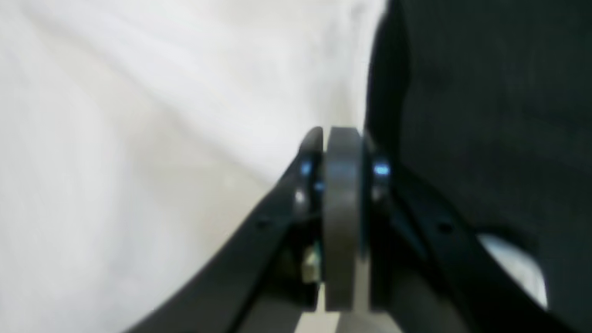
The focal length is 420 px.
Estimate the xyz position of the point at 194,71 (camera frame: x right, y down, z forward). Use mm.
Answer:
(-42, -40, 192)

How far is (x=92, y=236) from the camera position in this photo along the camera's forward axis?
21.2 cm

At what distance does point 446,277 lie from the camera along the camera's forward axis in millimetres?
66

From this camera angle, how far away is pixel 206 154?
19.0 centimetres

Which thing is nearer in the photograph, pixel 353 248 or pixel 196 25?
pixel 353 248

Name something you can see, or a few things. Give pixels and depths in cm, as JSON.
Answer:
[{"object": "T-shirt", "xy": [89, 108], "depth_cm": 21.2}]

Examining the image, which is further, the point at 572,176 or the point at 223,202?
the point at 223,202

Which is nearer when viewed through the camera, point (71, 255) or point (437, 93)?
point (437, 93)

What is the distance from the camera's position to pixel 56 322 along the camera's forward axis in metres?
0.220

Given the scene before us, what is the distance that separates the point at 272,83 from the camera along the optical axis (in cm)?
17.9

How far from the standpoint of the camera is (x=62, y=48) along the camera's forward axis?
0.217m

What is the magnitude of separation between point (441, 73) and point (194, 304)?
12.5 cm

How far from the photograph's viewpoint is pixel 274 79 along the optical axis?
0.585 feet

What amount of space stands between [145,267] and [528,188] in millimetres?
166

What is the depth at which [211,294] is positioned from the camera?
0.067 m

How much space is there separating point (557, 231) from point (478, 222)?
2.7 cm

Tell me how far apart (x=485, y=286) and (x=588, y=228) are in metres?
0.100

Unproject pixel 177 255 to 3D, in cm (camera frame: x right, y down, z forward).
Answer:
(-5.1, 4.0, 19.4)
